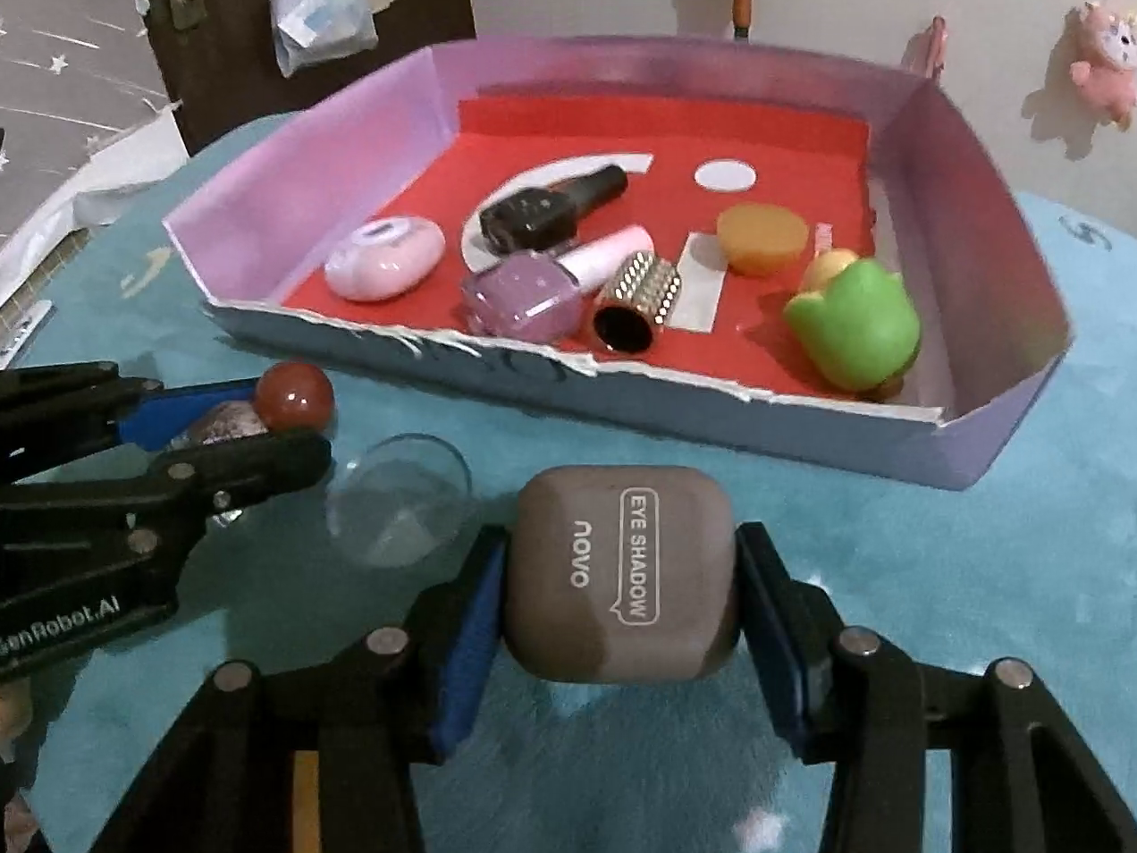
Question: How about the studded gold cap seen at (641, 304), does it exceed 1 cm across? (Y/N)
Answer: Y

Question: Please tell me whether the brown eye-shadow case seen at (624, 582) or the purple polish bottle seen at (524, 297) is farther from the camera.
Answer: The purple polish bottle is further.

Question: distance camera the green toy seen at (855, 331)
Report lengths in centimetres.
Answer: 16 cm or so.

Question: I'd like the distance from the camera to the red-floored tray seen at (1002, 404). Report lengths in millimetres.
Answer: 112 mm.

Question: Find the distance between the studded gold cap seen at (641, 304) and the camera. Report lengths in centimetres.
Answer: 17 cm or so.

